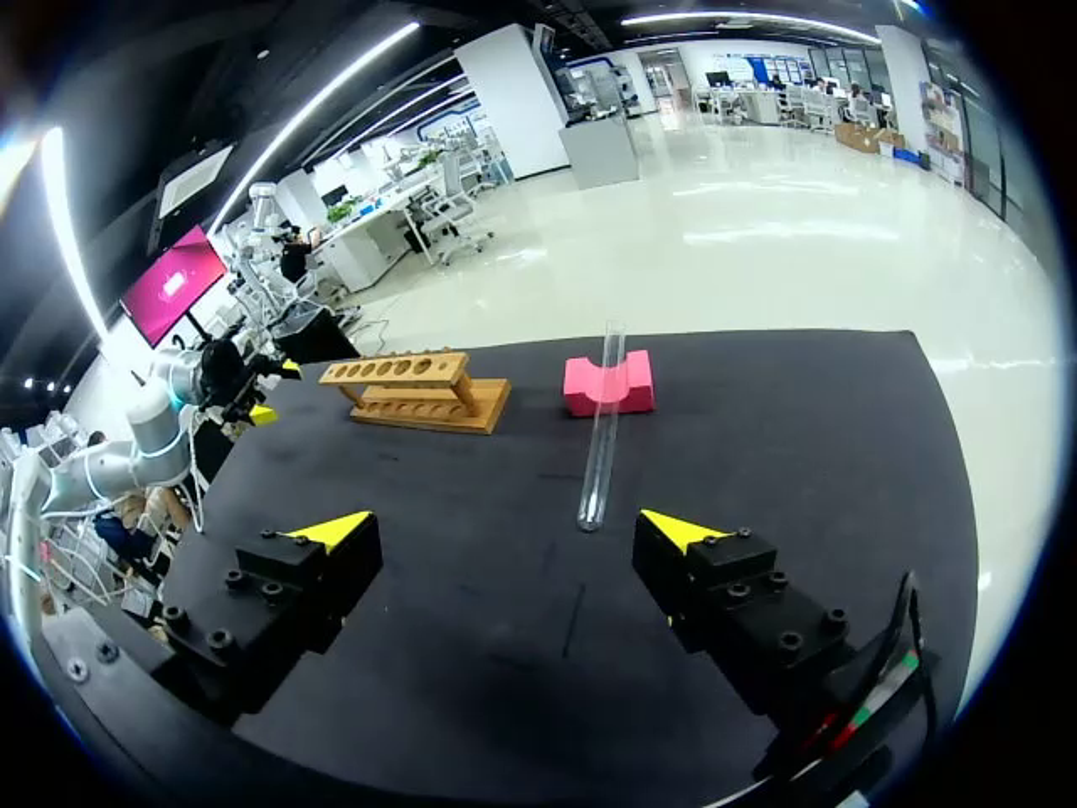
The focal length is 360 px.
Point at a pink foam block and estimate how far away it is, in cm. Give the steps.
Position in the image: (584, 379)
Edge pixels: (565, 387), (652, 380)
Apparent size = sqrt((652 - 565)^2 + (387 - 380)^2) = 87 px
True size: about 7.9 cm
Depth = focal length * true size / apparent size = 360 * 7.9 / 87 = 32.7 cm
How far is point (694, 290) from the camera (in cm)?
168.5
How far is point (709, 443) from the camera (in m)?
0.27
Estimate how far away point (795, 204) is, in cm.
191.1
